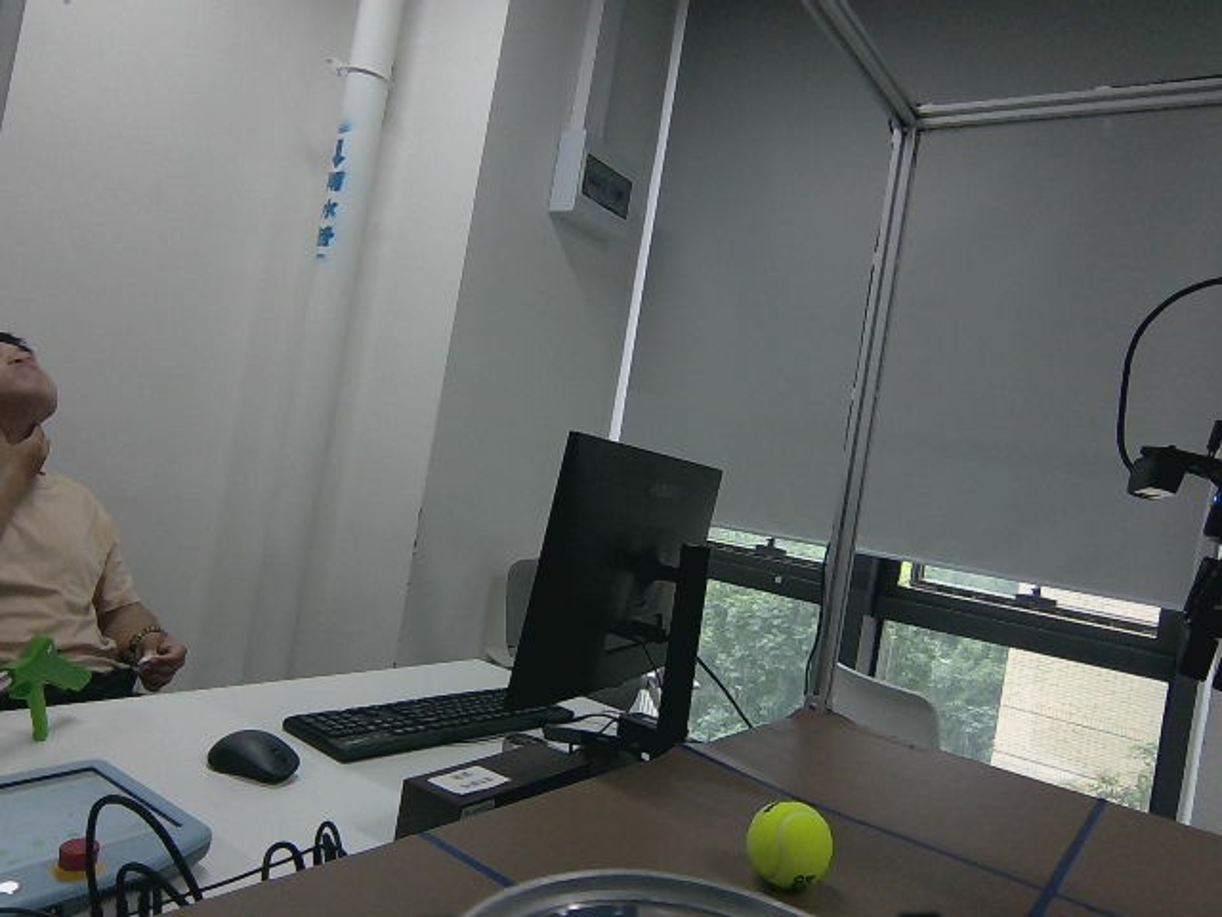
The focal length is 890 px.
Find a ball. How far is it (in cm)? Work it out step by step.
Pixel: (787, 835)
Endpoints: (747, 845), (831, 845)
Size in pixels = 831 - 747 = 84 px
Physical size ≈ 6.7 cm
Depth = focal length × physical size / size in pixels = 890 × 6.7 / 84 = 71.0 cm
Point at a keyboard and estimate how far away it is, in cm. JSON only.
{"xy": [354, 734], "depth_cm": 114.8}
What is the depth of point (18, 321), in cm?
192.6
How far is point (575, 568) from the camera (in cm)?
101.5
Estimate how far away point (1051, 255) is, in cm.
231.6
